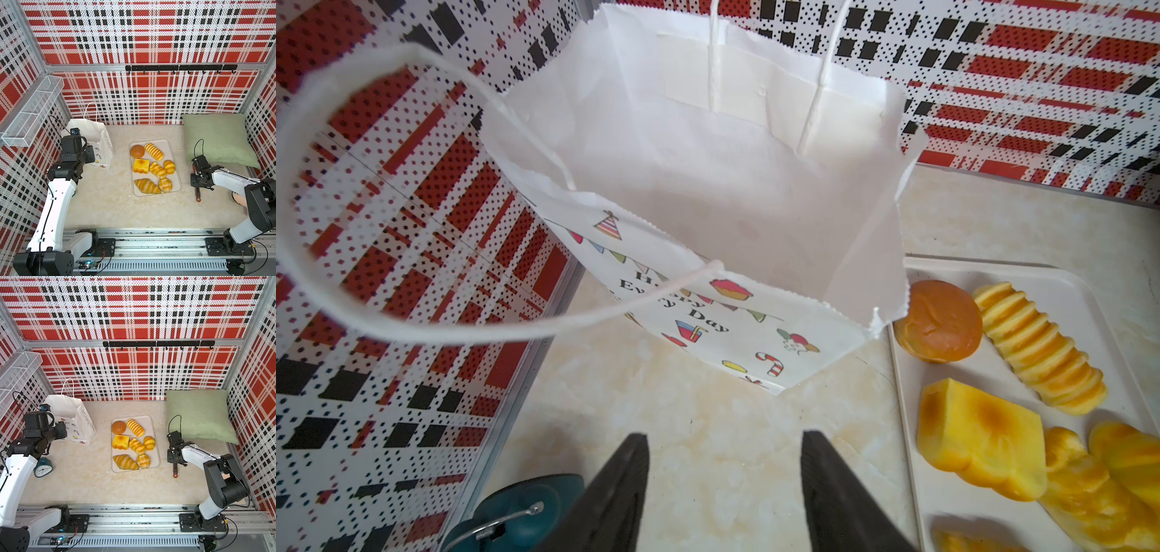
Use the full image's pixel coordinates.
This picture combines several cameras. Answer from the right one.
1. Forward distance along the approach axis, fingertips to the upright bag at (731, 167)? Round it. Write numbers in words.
Twenty-two centimetres
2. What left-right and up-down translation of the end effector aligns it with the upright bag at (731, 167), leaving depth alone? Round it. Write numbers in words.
Right one centimetre, up four centimetres
